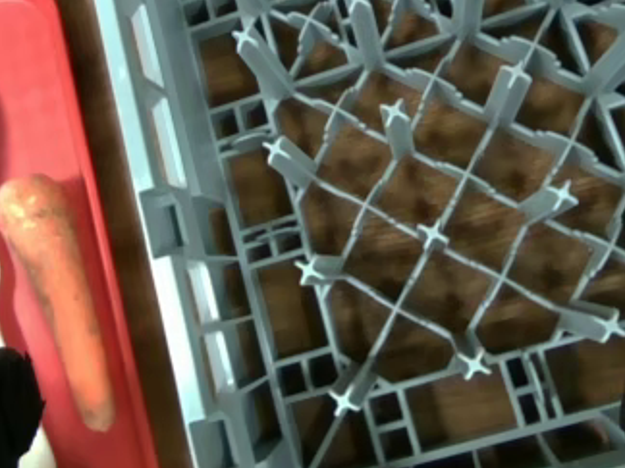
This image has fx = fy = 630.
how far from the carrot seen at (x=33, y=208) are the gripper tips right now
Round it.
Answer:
0.29 meters
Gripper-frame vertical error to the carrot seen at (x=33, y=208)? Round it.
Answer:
down by 0.10 meters
